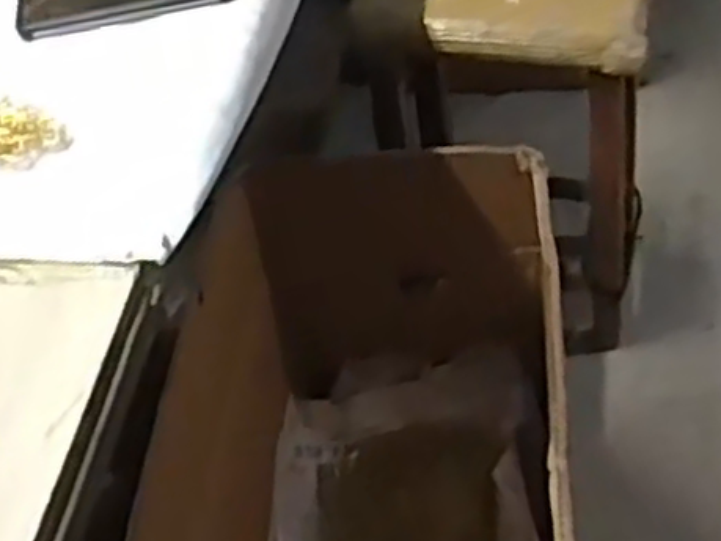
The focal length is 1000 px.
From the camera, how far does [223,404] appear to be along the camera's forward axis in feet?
3.233

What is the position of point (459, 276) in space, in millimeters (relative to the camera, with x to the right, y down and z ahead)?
(130, 6, 1300)

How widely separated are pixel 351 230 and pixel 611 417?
1.551ft

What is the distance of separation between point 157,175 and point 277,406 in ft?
1.913

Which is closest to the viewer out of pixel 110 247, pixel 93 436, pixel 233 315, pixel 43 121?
pixel 93 436

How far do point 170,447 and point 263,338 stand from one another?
26.4cm

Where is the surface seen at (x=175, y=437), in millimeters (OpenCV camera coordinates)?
(-153, 139, 885)

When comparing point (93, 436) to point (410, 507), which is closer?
point (93, 436)

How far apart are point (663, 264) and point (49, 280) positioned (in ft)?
3.846

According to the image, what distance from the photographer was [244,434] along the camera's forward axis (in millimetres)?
1048

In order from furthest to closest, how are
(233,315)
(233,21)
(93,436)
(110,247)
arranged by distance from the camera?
(233,315) > (233,21) > (110,247) > (93,436)

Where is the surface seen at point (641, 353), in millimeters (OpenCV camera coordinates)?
(411, 120, 1448)

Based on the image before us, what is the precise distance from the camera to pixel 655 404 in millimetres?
1426

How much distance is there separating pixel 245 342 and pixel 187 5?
39.0cm

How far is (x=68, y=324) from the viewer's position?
577 millimetres

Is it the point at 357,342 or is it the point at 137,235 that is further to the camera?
the point at 357,342

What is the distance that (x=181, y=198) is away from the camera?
2.063 ft

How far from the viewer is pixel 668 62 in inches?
81.59

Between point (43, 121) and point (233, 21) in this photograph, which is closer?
point (43, 121)

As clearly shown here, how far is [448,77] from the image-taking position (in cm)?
142.9

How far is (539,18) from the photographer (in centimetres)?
110.4

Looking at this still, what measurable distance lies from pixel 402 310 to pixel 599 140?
341mm

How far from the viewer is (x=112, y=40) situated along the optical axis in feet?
2.500
